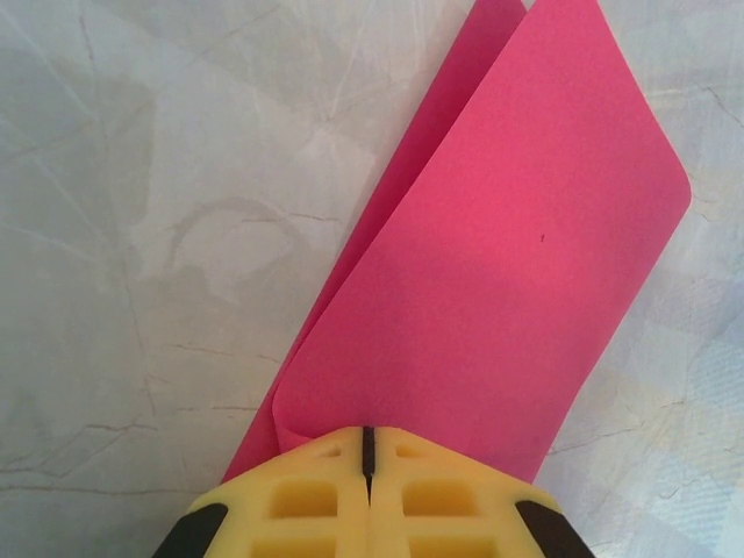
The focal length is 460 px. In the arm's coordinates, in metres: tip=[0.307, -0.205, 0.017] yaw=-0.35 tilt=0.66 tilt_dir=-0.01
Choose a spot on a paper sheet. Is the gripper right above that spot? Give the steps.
Paper sheet: pixel (512, 291)
Where the gripper would land: (363, 448)
Gap right in the image ~ 0.041 m
Gap up in the image ~ 0.028 m
Image right, in the arm's axes = (cos(yaw), sin(yaw)) = (cos(-0.35), sin(-0.35)) = (0.939, -0.343)
Image up, in the arm's axes = (-sin(yaw), cos(yaw)) = (0.343, 0.939)
Move = gap right * image right + gap up * image up = 0.041 * (0.939, -0.343) + 0.028 * (0.343, 0.939) = (0.048, 0.012) m
Goal = tip + move = (0.307, -0.205) + (0.048, 0.012) = (0.355, -0.193) m
Distance to move = sqrt(0.048**2 + 0.012**2) = 0.049 m
Lined up (within 0.02 m)? 0.049 >= 0.02, so no
